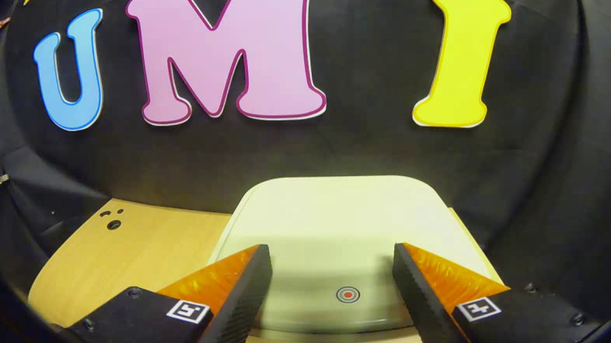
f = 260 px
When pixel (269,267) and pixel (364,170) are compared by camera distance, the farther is pixel (364,170).
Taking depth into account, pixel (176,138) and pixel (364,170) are 379 millimetres apart.
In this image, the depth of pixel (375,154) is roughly 451 millimetres.
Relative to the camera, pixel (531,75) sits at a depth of 302 millimetres.
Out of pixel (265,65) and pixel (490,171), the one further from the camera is pixel (490,171).
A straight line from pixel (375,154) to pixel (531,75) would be 386 millimetres long.
